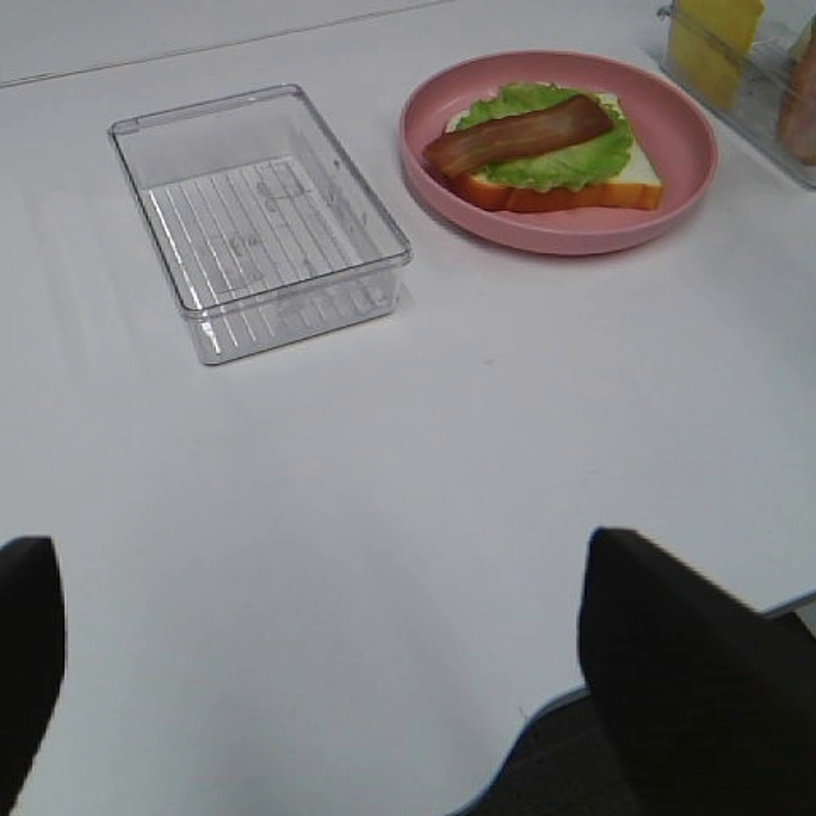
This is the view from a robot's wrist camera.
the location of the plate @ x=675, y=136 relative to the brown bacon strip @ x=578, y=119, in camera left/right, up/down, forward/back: 3 inches right, 0 inches down and 1 inch forward
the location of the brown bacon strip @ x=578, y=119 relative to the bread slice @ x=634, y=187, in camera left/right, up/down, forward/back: 1 inch left, 2 inches up and 1 inch forward
